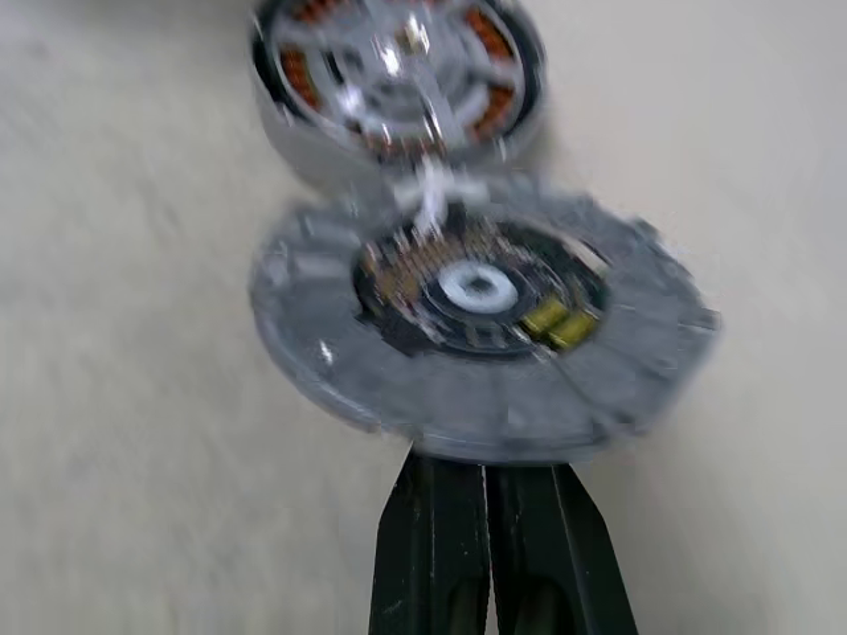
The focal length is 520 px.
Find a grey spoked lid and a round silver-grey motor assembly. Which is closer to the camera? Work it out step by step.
Grey spoked lid: at (531, 331), depth ≈ 9.6 cm
Round silver-grey motor assembly: at (372, 86), depth ≈ 15.2 cm
Comparison: 9.6 < 15.2
Closer to the camera: grey spoked lid
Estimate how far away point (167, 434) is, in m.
0.124
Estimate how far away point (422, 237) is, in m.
0.108
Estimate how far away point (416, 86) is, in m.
0.153
